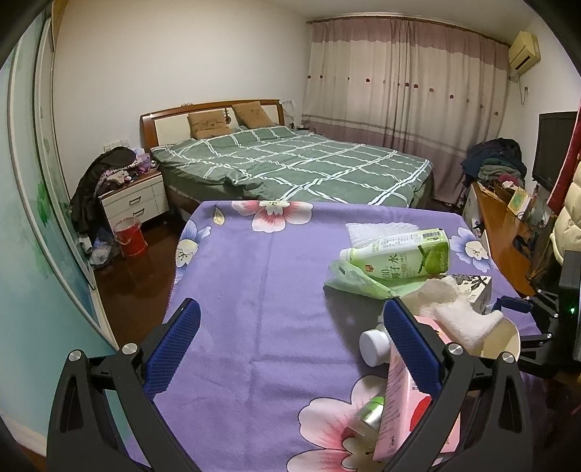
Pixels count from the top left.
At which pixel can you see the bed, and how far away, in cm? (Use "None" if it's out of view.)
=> 291,167, 136 centimetres
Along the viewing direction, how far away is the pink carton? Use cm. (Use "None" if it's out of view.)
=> 11 centimetres.
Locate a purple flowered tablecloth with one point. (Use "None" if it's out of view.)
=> 262,291
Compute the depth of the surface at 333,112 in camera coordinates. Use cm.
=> 294 centimetres.
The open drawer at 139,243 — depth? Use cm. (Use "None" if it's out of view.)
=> None
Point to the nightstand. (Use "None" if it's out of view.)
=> 134,200
